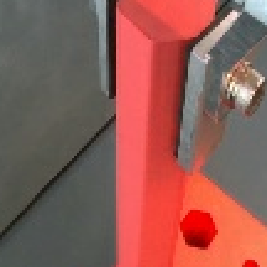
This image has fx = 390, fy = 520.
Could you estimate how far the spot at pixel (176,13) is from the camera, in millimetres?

126

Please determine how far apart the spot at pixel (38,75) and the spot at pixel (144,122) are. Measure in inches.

13.6

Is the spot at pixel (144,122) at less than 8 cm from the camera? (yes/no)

no

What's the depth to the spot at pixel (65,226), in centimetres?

43.8

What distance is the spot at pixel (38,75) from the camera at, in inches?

18.1

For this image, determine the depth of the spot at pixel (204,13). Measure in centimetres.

12.6

